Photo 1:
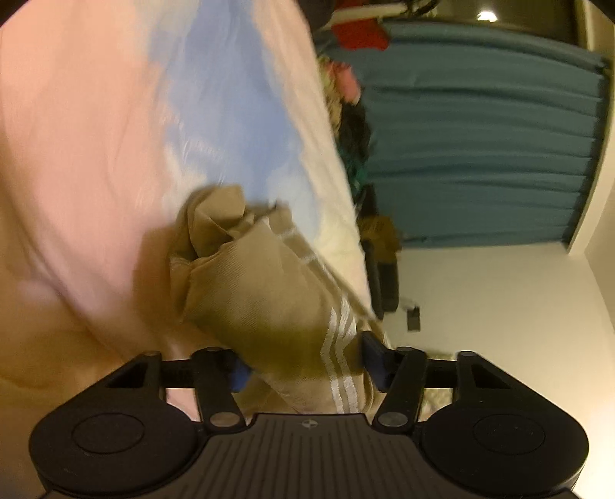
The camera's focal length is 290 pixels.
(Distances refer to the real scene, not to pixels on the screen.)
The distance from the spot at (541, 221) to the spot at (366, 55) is 1.72 meters.
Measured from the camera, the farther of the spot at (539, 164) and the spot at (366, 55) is the spot at (539, 164).
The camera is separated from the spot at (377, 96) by 1.32 meters.
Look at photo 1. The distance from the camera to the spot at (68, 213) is 0.09 meters.
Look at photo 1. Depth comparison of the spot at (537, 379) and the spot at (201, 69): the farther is the spot at (537, 379).
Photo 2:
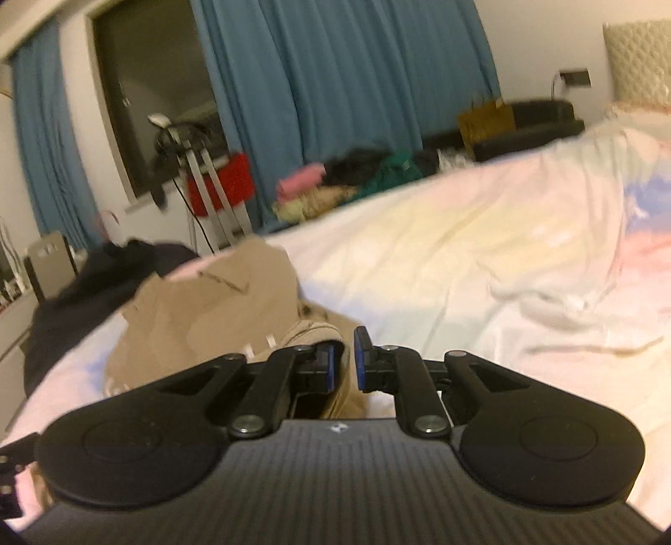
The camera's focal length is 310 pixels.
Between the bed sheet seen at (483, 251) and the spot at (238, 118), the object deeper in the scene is the spot at (238, 118).
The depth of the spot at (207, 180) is 1.17 meters.
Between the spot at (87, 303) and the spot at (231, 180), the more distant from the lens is the spot at (231, 180).
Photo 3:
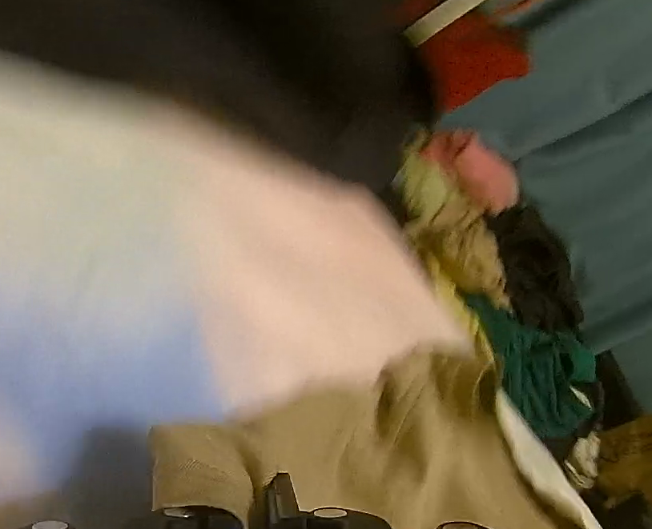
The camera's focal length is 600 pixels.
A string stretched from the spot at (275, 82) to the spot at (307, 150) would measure 0.05 meters.
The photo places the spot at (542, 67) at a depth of 1.26 meters.
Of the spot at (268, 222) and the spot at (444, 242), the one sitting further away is the spot at (444, 242).
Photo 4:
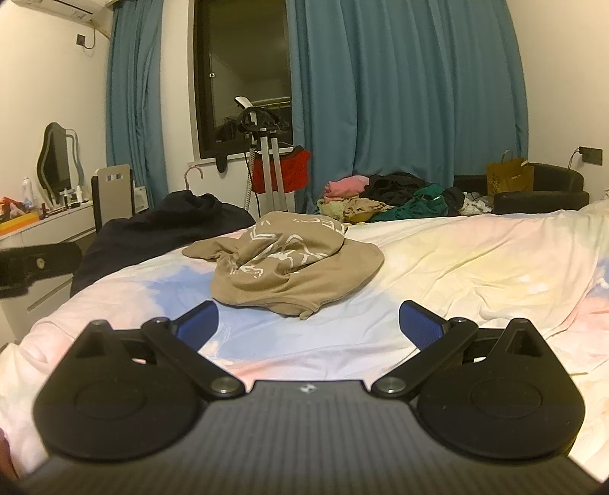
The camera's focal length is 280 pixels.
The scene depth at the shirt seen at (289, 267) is 0.44 meters.
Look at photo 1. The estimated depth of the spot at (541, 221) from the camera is 1.64 meters.
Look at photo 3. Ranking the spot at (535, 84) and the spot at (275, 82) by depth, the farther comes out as the spot at (535, 84).
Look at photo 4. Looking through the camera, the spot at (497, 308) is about 0.35 meters away.
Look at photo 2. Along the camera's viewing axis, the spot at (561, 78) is 1.04 meters out.
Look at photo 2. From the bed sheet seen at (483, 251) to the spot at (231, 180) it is 1.10 meters.
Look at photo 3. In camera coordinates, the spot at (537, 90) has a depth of 1.29 meters.
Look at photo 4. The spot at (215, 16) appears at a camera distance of 1.54 meters.
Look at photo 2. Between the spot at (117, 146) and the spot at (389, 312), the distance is 1.99 meters.
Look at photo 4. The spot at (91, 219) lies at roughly 1.21 meters from the camera.
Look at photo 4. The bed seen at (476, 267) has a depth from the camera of 0.47 meters.
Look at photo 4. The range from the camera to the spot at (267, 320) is 0.39 meters.
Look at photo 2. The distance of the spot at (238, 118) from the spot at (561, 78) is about 1.67 meters.
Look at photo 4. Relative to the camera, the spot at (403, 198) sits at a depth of 1.34 meters.
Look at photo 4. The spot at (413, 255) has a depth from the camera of 0.52 meters.
